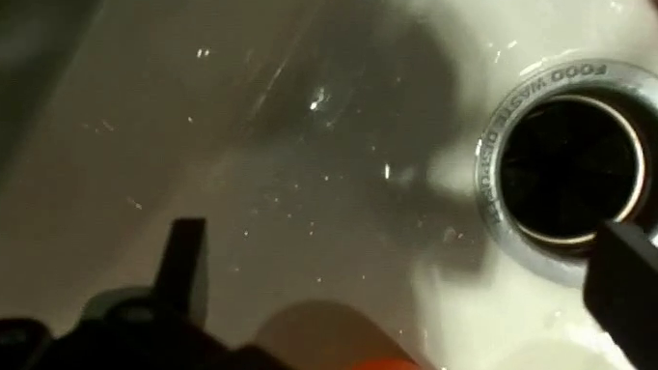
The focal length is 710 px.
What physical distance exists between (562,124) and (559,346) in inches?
4.43

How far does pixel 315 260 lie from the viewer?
1.221 ft

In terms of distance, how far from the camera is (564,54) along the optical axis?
0.36 m

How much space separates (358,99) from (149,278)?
0.480ft

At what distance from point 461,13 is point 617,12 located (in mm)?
74

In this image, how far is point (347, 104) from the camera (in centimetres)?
36.4

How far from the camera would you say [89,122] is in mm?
366

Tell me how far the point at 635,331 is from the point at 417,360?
0.781 ft

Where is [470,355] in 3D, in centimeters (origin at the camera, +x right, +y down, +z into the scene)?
(7.2, 8.8, 37.5)

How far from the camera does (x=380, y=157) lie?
0.37 meters

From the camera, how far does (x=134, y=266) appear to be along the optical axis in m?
0.37

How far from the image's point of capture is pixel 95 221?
0.37m

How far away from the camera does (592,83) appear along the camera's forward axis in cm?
36.1

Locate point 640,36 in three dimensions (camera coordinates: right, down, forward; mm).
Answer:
(150, -72, 359)

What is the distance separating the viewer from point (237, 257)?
1.222 feet

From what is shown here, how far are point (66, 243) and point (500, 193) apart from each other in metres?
0.23

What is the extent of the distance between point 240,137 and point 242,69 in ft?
0.12

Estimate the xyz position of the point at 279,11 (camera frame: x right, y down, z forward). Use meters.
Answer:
(-0.026, -0.089, 0.360)
